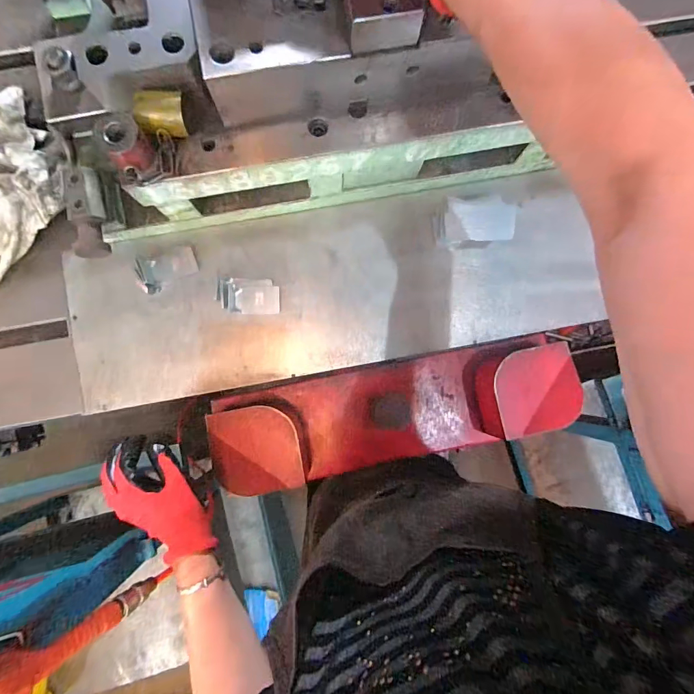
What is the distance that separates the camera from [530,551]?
0.236m

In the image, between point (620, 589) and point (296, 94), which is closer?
point (620, 589)

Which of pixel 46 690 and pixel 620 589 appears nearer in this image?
pixel 620 589

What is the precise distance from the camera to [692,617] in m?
0.155

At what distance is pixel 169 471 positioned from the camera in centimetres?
43.1

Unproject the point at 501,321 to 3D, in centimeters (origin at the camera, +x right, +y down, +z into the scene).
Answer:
(21.3, -3.5, 54.3)

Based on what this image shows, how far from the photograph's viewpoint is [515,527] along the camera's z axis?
0.845 ft

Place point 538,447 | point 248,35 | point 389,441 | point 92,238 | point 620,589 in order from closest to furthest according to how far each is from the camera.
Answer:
point 620,589 < point 248,35 < point 92,238 < point 389,441 < point 538,447

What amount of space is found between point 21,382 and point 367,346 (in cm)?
53.7

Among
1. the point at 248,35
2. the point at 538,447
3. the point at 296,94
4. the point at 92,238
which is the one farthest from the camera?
the point at 538,447

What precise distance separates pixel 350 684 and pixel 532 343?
21.22 inches

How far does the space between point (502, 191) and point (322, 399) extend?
404mm

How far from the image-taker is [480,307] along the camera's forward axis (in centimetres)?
54.5

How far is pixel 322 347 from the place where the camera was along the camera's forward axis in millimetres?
530

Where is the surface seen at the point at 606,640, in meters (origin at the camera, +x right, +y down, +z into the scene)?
(0.113, 0.128, 0.171)

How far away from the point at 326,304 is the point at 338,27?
0.291m

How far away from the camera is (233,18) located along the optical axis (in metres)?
0.344

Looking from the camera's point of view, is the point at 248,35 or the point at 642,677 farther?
the point at 248,35

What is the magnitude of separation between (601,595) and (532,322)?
41.1 cm

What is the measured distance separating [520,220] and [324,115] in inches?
12.11

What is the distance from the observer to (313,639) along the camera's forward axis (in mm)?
258

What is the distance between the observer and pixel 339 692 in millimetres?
220

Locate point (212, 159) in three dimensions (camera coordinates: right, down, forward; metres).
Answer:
(-0.140, -0.196, 0.411)
